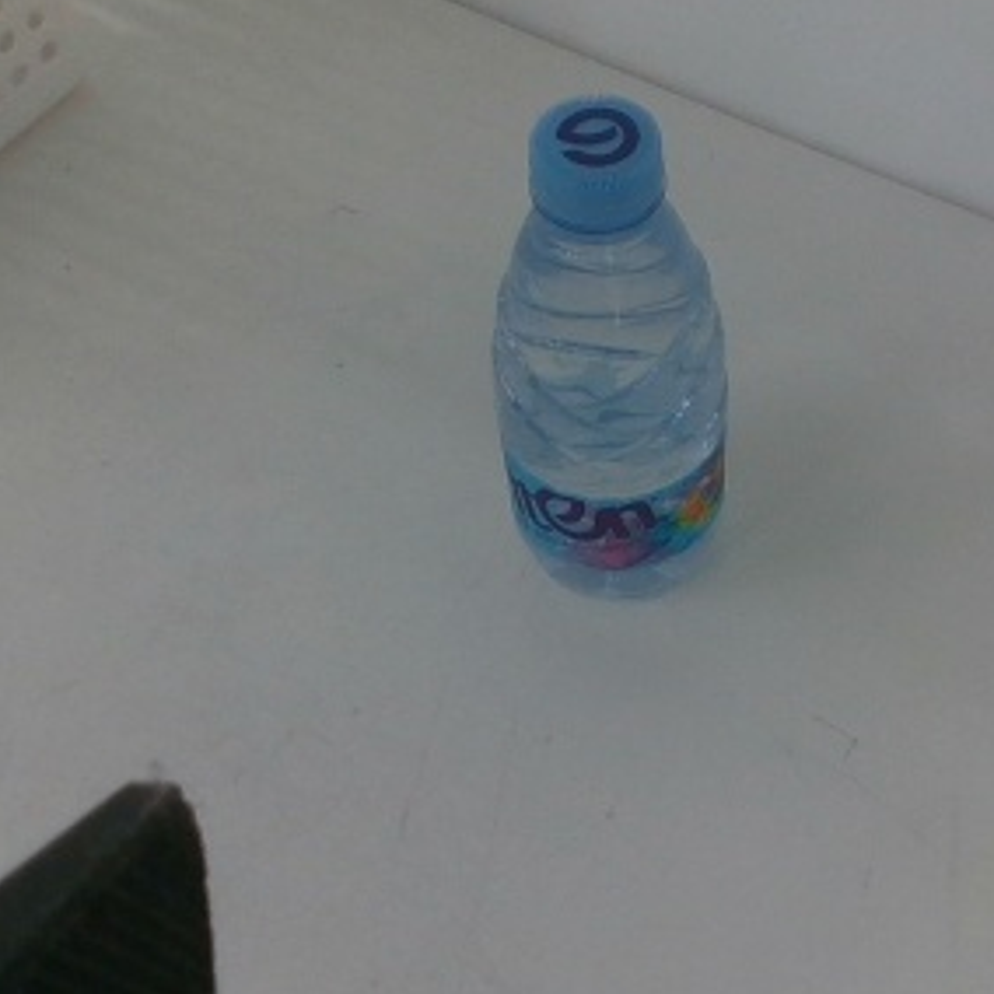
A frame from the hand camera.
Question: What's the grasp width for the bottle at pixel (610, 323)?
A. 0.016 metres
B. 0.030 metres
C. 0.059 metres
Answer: C. 0.059 metres

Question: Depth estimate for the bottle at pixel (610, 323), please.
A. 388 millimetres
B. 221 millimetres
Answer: A. 388 millimetres

